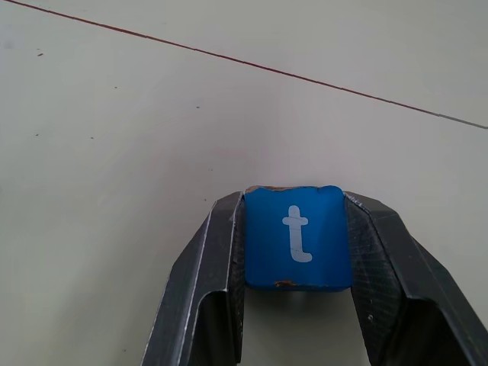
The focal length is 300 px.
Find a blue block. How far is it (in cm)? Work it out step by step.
Position in the image: (297, 249)
Edge pixels: (298, 188), (299, 290)
Size in pixels = √((299 − 298)² + (290 − 188)²) = 102 px
Actual size ≈ 3.3 cm
Distance = focal length × actual size ÷ size in pixels = 300 × 3.3 ÷ 102 = 9.7 cm
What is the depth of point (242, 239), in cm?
8.7
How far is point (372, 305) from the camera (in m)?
0.070
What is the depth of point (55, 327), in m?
0.084
